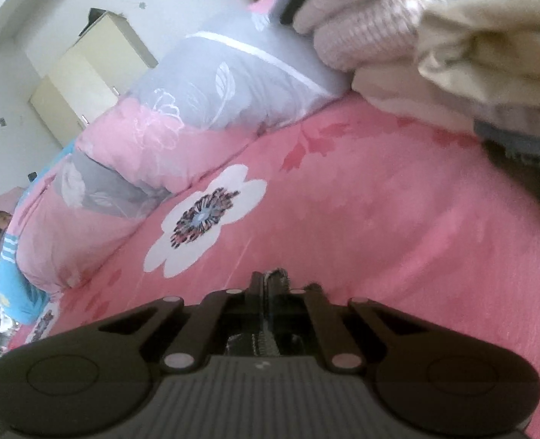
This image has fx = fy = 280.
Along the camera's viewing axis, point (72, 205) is 52.6 centimetres out.
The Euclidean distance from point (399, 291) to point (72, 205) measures 64.2 centimetres.
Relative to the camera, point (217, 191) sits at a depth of 47.5 centimetres.
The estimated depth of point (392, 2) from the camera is 14.0 centimetres.
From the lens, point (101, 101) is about 179.5 centimetres away.
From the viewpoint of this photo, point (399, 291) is 15.3 centimetres away.
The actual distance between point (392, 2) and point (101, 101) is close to 229.0 centimetres.
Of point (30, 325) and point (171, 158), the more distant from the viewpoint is point (30, 325).
